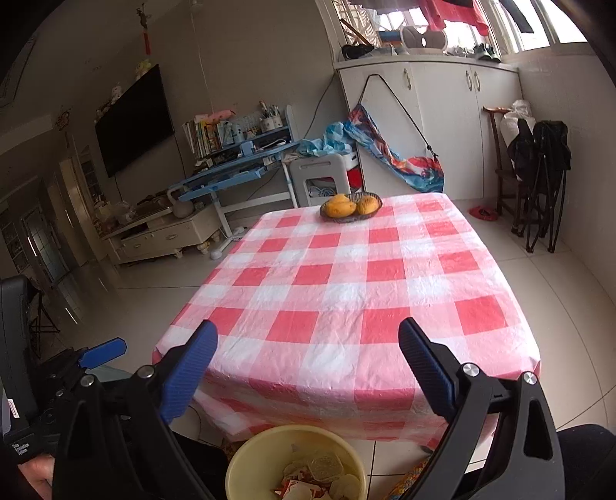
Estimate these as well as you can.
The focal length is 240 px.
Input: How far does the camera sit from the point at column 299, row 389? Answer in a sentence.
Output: It's roughly 20.6 cm from the lens.
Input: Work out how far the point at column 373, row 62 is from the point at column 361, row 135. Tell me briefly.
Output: About 45.3 cm, straight-line.
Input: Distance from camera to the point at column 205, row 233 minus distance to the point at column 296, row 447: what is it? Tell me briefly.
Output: 128.0 cm behind.
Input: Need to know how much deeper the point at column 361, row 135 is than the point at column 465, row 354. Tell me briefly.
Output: Estimated 94.9 cm.
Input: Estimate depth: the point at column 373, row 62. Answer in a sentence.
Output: The camera is 91.0 cm from the point at column 373, row 62.
